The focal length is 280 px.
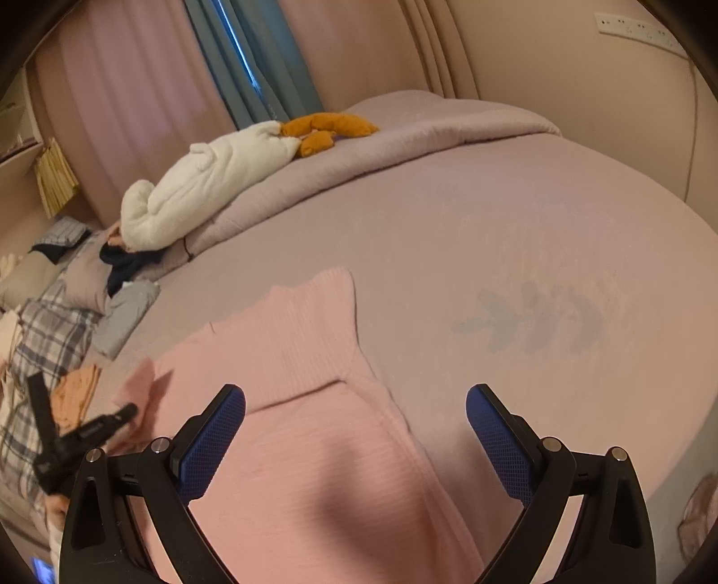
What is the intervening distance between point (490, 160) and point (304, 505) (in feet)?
2.141

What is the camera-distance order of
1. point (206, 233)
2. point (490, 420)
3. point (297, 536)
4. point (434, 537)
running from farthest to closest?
point (206, 233), point (297, 536), point (434, 537), point (490, 420)

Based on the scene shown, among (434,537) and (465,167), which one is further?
(465,167)

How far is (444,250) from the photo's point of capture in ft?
1.095

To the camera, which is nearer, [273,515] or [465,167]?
[273,515]

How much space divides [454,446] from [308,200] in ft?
1.911

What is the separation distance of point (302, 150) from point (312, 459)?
76.6cm

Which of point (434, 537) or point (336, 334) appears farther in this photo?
point (336, 334)

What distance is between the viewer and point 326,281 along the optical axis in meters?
0.361

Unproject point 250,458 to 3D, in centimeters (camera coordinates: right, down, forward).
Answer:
(-10.2, 14.0, 22.2)

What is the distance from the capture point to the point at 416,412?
21.2cm

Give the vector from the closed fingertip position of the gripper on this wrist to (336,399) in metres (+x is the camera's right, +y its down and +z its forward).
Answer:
(-0.020, 0.044, 0.114)

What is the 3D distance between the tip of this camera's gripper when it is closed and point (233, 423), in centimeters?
6.1

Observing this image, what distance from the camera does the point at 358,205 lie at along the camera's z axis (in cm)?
50.0

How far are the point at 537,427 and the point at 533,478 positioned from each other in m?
0.146

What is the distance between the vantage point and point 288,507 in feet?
0.596

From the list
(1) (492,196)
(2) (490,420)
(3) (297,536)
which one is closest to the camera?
(2) (490,420)

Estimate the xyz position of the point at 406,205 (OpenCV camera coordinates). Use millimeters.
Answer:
(83, -180, 445)

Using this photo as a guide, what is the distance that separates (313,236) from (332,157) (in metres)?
0.252

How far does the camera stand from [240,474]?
213 mm

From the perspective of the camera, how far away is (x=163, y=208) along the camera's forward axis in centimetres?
51.4

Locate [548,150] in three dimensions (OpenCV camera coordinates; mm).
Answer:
(445, -374, 452)

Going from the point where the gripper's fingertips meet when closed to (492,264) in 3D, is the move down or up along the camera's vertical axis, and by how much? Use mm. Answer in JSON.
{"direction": "up", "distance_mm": 90}

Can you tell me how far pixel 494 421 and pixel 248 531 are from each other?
227mm

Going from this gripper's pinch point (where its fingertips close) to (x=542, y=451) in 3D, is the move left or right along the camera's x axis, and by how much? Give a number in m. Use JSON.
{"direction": "right", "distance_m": 0.055}

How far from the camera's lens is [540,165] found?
0.414 metres

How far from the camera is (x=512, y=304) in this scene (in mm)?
247
